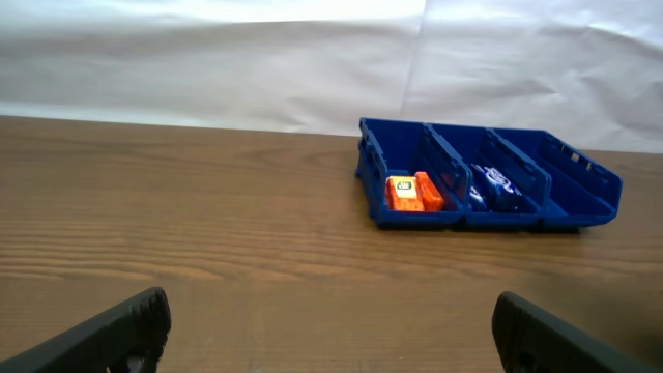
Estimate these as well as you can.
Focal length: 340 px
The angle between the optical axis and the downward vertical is 58 degrees.
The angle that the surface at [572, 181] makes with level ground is 89 degrees.
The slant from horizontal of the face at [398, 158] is 85 degrees.
